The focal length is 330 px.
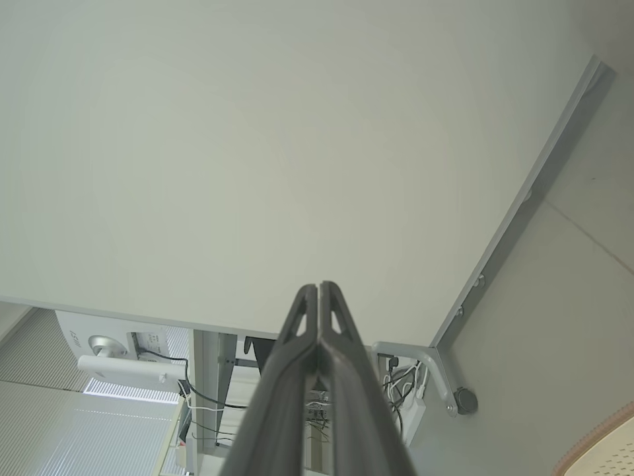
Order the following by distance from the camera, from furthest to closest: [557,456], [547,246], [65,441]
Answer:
[65,441] → [547,246] → [557,456]

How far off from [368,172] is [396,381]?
92.5 centimetres

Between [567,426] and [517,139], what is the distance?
0.55m

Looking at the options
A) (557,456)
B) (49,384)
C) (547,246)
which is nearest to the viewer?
(557,456)

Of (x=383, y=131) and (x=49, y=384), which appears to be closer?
(x=383, y=131)

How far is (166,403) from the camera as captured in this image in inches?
101.67

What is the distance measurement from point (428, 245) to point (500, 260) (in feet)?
0.75

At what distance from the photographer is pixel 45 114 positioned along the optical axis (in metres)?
0.60

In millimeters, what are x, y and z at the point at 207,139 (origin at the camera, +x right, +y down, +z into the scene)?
(-209, -187, 634)

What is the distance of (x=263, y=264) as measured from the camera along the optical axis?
77.7cm

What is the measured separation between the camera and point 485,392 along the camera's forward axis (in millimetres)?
782

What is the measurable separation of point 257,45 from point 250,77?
0.05m

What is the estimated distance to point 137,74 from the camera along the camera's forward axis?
1.887 feet

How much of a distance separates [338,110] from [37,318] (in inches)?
139.25

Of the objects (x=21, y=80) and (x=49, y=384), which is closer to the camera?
(x=21, y=80)

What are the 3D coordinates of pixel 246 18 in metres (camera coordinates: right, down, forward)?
(-0.115, -0.353, 0.545)

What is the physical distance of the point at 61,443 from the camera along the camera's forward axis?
2248 millimetres

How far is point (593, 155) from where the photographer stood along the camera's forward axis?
629mm

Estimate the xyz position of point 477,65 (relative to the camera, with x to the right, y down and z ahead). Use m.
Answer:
(0.281, -0.300, 0.585)

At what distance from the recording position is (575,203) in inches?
25.34

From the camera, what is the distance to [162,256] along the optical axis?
0.76m

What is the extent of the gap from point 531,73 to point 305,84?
405 mm

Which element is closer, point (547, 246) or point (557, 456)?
point (557, 456)
